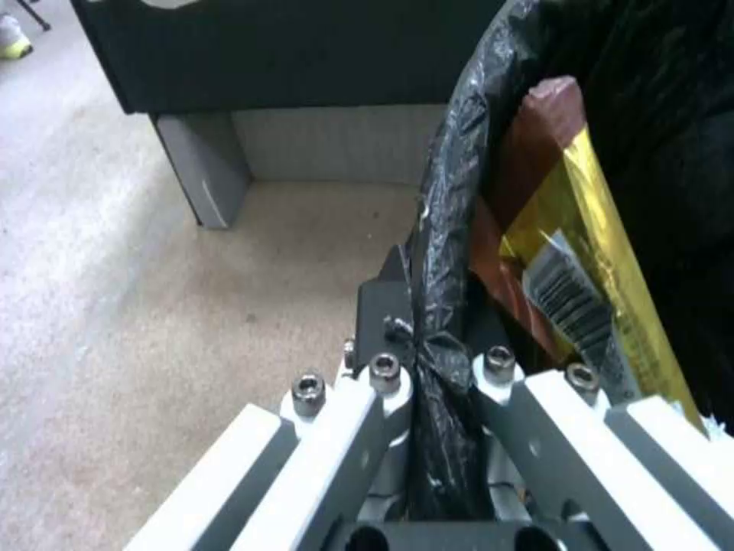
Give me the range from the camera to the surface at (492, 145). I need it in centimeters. That's 11.1 cm.
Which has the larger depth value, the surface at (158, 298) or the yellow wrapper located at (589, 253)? The surface at (158, 298) is farther.
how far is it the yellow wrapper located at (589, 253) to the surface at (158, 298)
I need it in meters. Estimated: 0.665 m.
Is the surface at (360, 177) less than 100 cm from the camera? Yes
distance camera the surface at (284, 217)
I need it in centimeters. 69.2 cm.
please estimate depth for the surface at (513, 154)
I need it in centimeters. About 11.2 cm.
